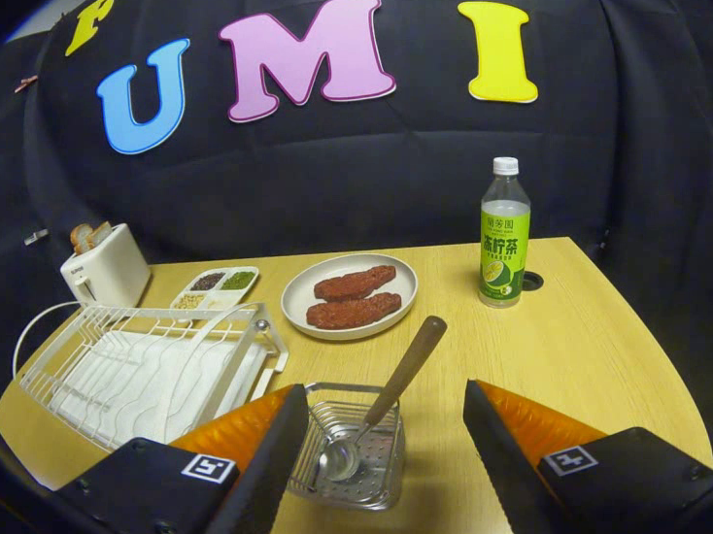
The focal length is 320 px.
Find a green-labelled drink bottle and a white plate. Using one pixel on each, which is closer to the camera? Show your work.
Green-labelled drink bottle: pixel (504, 235), depth ~ 35.7 cm
White plate: pixel (301, 294), depth ~ 48.0 cm
Compare the depths: 35.7 < 48.0
Closer: green-labelled drink bottle
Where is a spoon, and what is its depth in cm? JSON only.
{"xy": [379, 405], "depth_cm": 18.8}
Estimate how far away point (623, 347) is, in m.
0.292
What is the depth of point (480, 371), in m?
0.313
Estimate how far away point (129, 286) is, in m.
0.488
